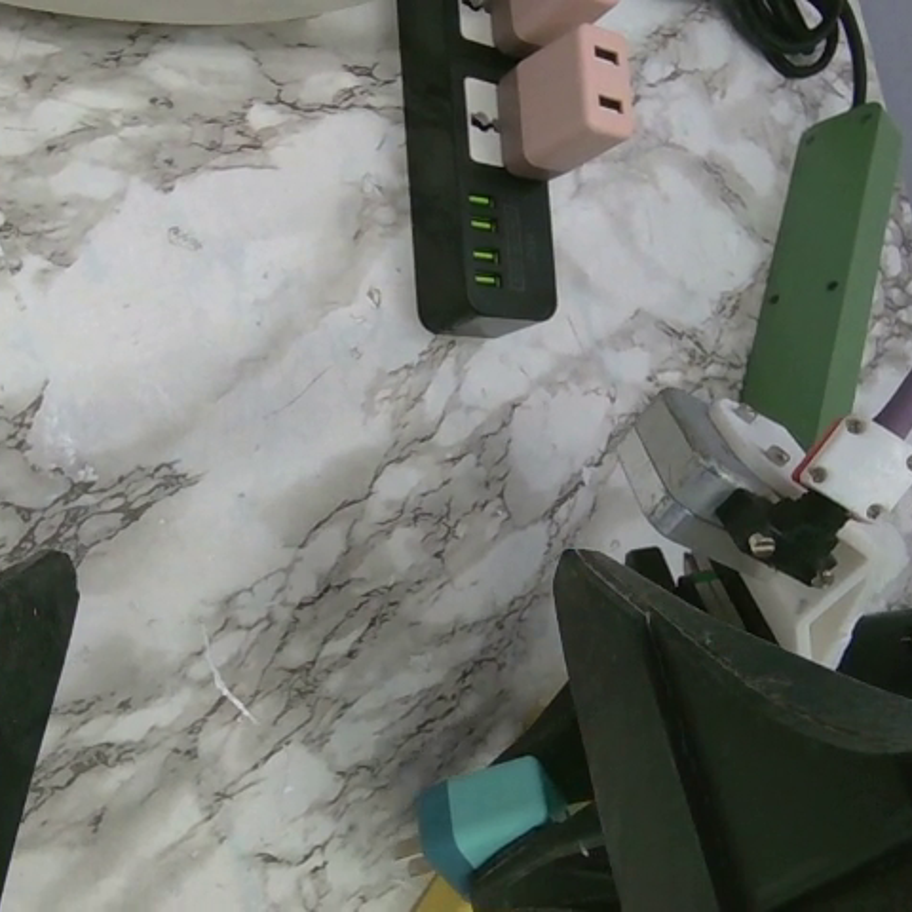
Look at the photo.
Question: In terms of the image's left and right, which way does the green power strip near <802, 380> go to reach the pink block near <567, 99>?
Answer: Left.

Question: What direction should the gripper shift laterally to get closer to the black power strip near <483, 219>?
Answer: Right.

Question: On screen, must the black power strip near <483, 219> move down or up to reach the green power strip near <802, 380>?
Answer: Down.

Question: Picture-wise, is the green power strip near <802, 380> up or down from the pink block near <567, 99>?
Answer: Down.

Question: Is advancing the gripper 35 cm too little to take its fingertips up to the black power strip near <483, 219>? Return a boolean.
Answer: False

